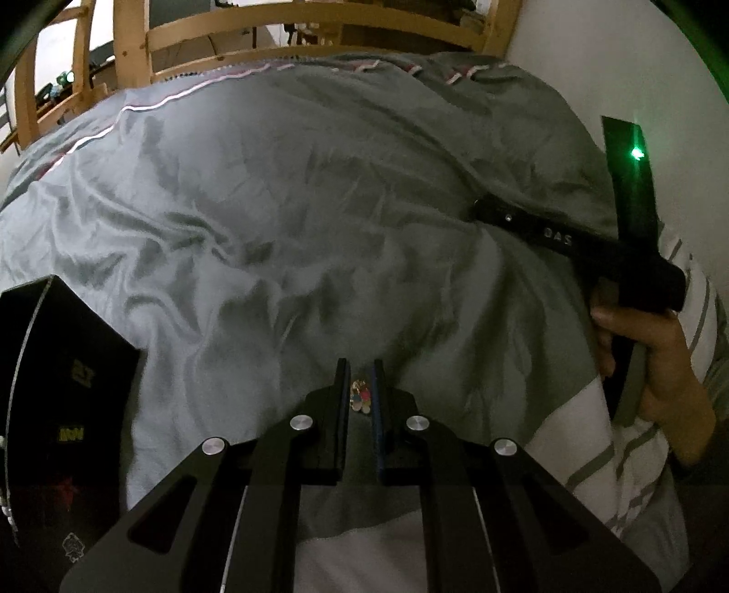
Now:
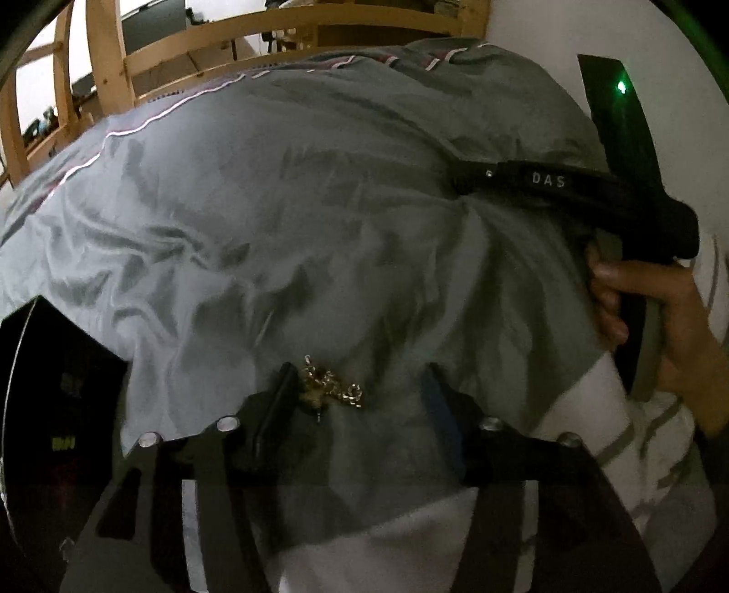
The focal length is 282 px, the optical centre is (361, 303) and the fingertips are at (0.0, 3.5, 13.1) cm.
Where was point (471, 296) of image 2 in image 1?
[482, 318]
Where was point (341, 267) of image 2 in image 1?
[364, 279]
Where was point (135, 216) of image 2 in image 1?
[153, 199]
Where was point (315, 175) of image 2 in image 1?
[339, 182]
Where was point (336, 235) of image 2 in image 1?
[359, 246]
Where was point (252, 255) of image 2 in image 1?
[276, 256]
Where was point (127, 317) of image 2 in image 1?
[142, 304]
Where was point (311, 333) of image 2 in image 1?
[334, 339]
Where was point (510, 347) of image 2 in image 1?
[512, 367]
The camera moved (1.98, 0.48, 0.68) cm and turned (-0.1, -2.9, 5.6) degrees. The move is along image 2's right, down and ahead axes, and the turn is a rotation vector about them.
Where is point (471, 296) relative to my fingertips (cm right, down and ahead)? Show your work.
Match in image 1: (482, 318)
Lens distortion: too large to triangulate
Depth by eye ≈ 15.1 cm
Right of the camera ≈ 6.2 cm
Down from the camera ≈ -0.4 cm
Offset = (right, down, depth) - fingertips = (6.2, -0.4, 15.1) - (0.0, 3.5, 13.1) = (6.2, -3.9, 2.0) cm
Between the fingers? no
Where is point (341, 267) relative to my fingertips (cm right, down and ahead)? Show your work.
Match in image 1: (364, 279)
Lens distortion: small
With the camera's turn undone = (364, 279) rotated by (0.1, 2.9, -5.6) degrees = (376, 278)
Shift in x = 376 - 341 = 35 px
Pixels from centre = 376 - 361 = 15 px
Depth = (focal length * move right - pixels from centre * move ahead) / shift = (282 * 1.98 - 15 * 0.68) / 35 = (558.36 - 10.2) / 35 = 548.16 / 35 = 15.7 cm
Right of the camera = (x - centre x) * depth / focal length = (341 - 361) * 15.7 / 282 = -1.1 cm
Down from the camera = (y - centre y) * depth / focal length = (267 - 303) * 15.7 / 282 = -2.0 cm
Offset = (right, down, depth) - fingertips = (-1.1, -2.0, 15.7) - (0.0, 3.5, 13.1) = (-1.1, -5.5, 2.6) cm
Between the fingers? no
